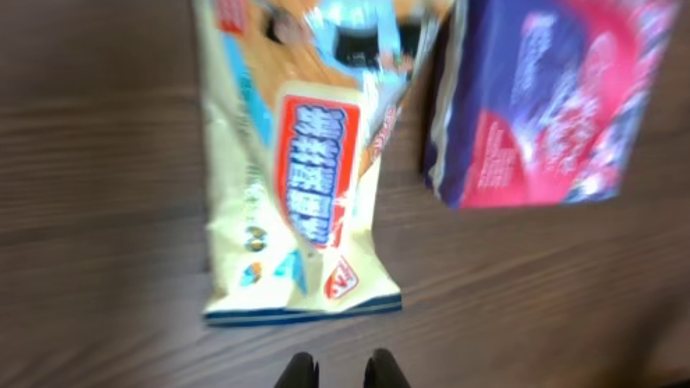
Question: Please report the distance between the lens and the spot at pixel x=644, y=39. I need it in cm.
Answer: It's 26.2 centimetres away.

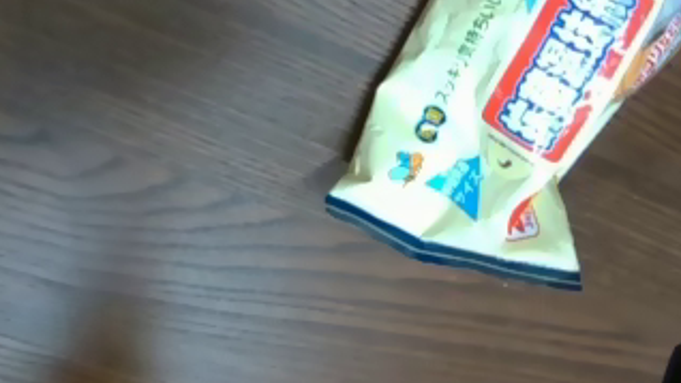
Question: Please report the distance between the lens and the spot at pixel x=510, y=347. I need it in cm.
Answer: It's 42.8 centimetres away.

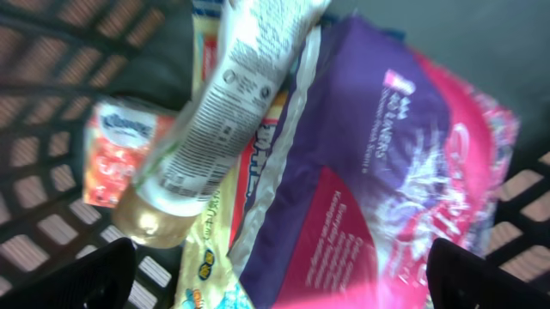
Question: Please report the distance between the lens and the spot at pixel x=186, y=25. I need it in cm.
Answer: It's 18.3 centimetres away.

